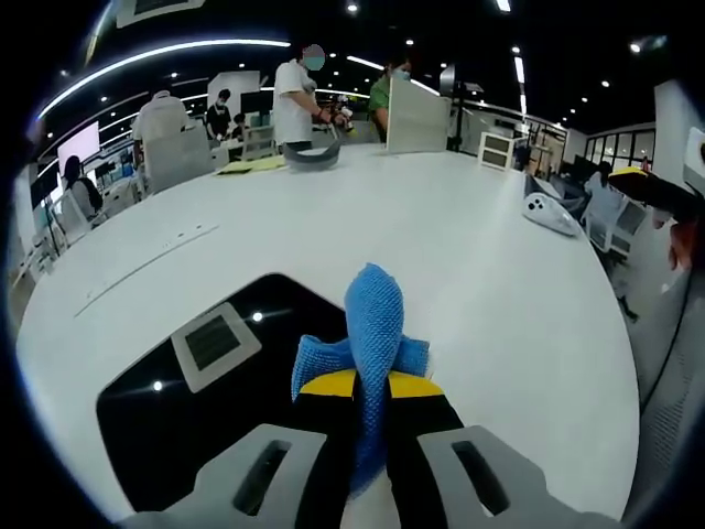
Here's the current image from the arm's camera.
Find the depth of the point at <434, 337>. ~160 mm
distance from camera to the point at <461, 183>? ~574 mm
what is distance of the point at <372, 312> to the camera ~117 mm
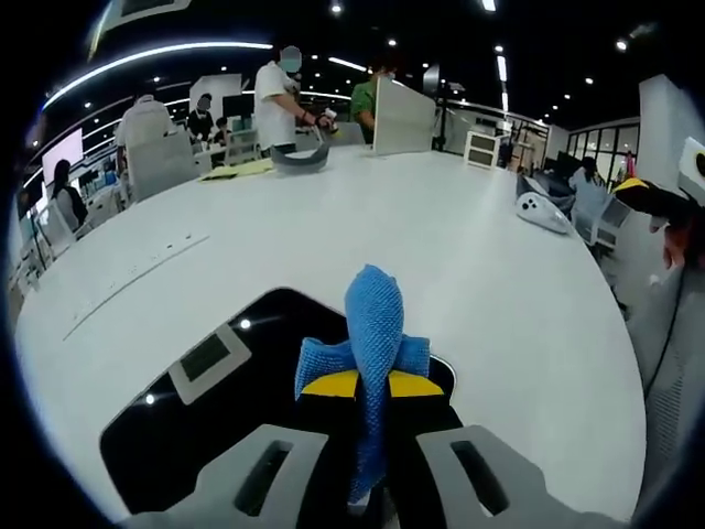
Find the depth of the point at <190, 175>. ~1066 mm
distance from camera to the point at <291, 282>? ~204 mm
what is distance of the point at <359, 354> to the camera ~104 mm
